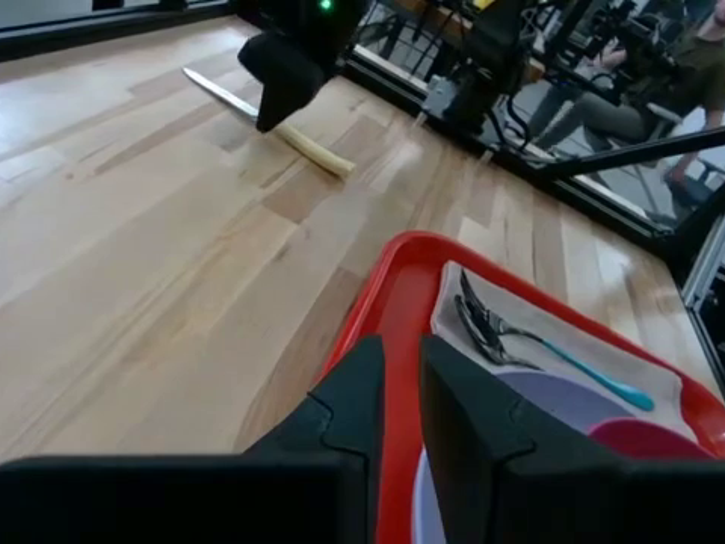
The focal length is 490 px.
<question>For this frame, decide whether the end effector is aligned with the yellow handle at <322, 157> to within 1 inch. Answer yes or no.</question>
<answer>no</answer>
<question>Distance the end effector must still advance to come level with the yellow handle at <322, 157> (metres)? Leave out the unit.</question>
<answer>0.399</answer>
